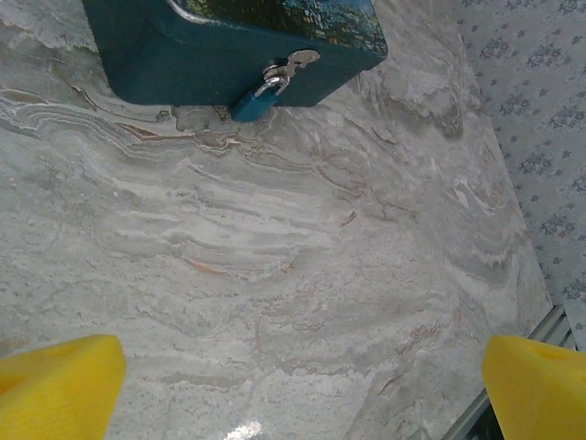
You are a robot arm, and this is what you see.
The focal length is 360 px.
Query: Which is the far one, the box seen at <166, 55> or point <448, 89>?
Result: point <448, 89>
